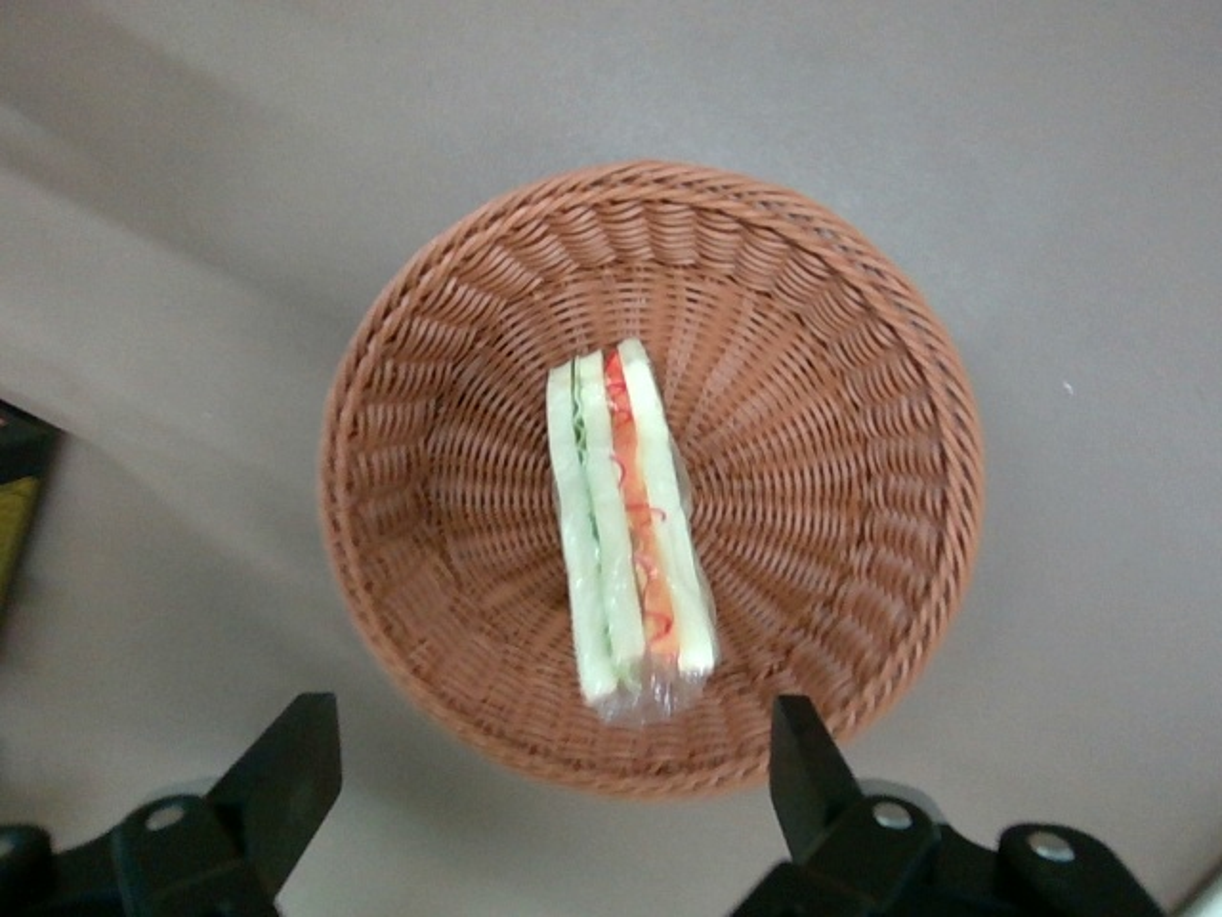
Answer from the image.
<question>Distance of the sandwich at (x=629, y=535) relative to the basket at (x=841, y=383), in millimeters? Digits only.</question>
<answer>140</answer>
<question>Would you mind estimating how wide the basket at (x=841, y=383) is, in millimeters? Digits only.</question>
<answer>291</answer>
<question>Camera-wise, the basket at (x=841, y=383) or the sandwich at (x=629, y=535), which is closer?</question>
<answer>sandwich</answer>
